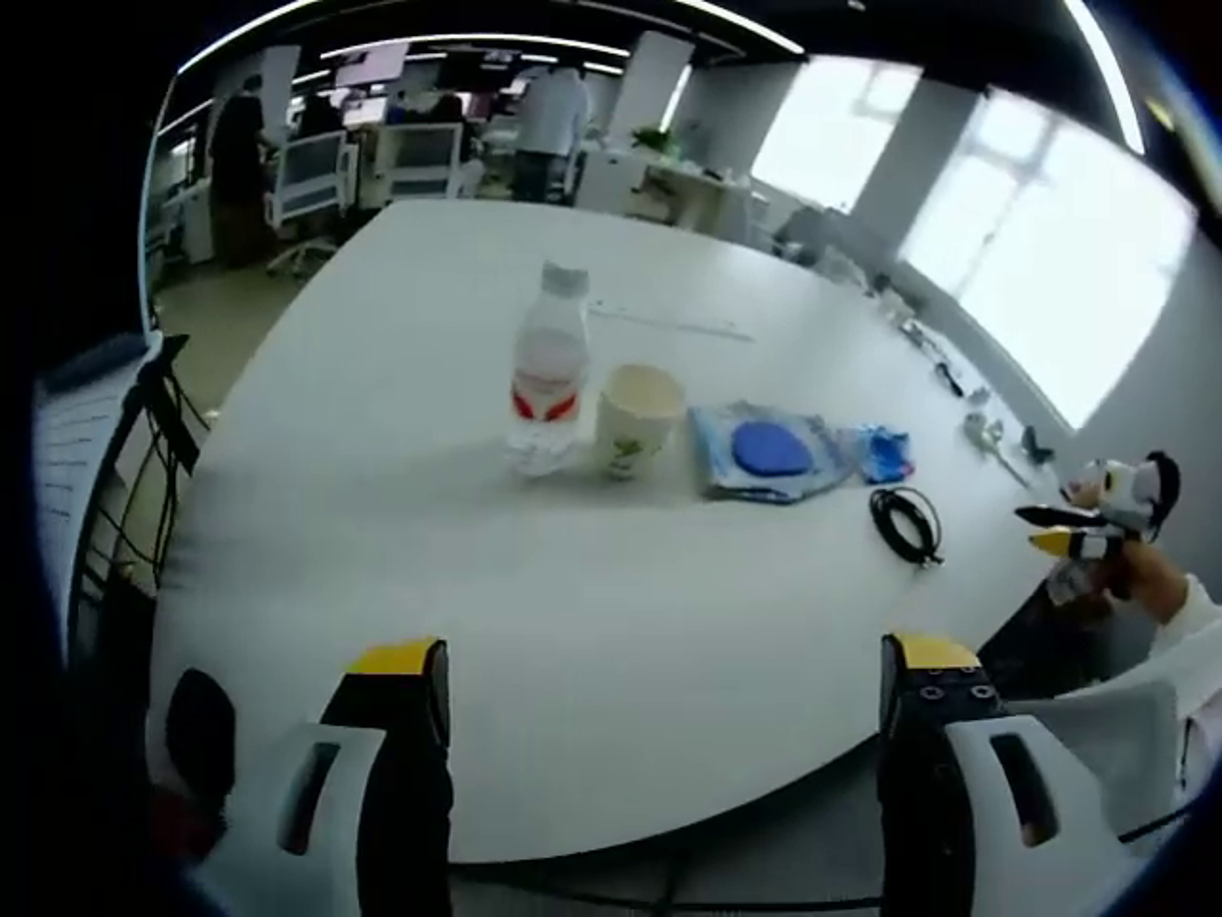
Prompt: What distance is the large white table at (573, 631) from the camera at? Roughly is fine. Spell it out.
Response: twenty-six centimetres

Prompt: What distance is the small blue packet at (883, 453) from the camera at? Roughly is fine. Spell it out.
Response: fifty-one centimetres

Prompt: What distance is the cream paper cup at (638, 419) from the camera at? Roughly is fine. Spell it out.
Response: twenty-nine centimetres

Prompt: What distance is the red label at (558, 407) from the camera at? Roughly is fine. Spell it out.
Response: twenty-seven centimetres

